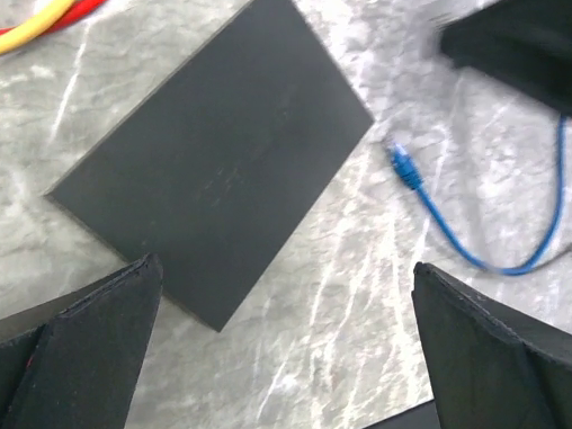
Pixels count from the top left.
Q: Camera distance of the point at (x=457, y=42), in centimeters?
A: 21.3
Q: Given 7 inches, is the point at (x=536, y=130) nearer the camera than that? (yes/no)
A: No
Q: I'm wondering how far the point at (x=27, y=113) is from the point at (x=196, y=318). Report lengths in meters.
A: 0.118
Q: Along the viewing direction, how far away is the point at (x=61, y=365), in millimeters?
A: 91
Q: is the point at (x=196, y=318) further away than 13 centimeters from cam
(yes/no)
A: Yes
